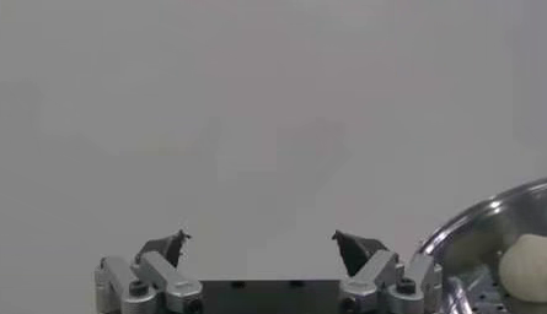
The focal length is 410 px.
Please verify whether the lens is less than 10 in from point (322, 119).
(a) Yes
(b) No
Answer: b
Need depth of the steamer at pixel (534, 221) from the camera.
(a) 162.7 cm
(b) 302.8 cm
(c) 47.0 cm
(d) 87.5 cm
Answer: c
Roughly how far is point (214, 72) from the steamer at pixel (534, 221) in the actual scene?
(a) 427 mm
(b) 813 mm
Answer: a
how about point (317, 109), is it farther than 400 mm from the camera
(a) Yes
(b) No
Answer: a
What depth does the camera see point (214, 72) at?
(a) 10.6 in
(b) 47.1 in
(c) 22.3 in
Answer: c
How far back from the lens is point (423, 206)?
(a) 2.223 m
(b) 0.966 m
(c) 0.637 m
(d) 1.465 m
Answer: c
